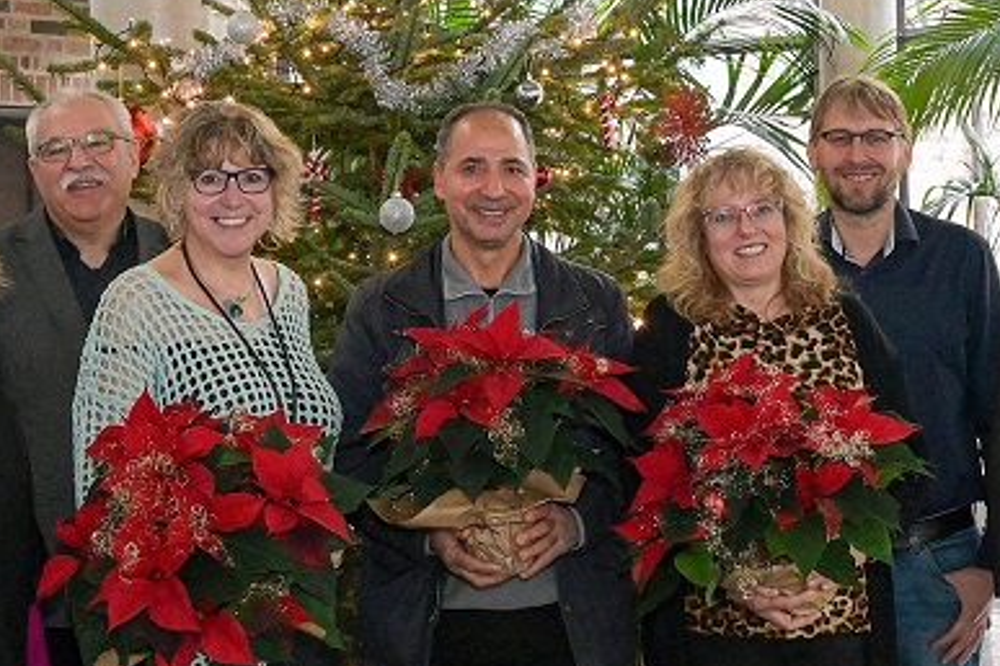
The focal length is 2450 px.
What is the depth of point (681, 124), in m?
4.969
